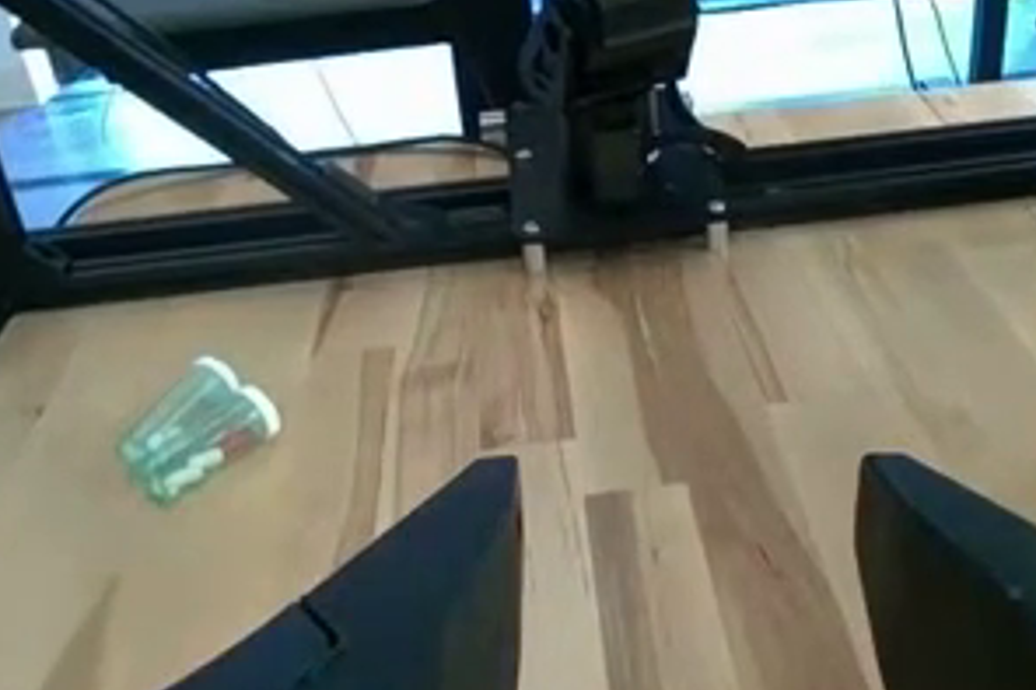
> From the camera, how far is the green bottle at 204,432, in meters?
0.517 meters.
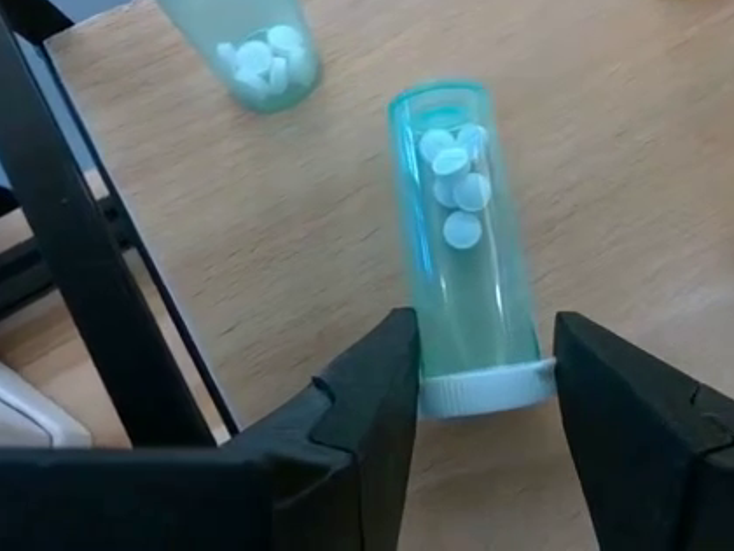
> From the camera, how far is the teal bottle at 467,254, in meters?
0.108 meters.
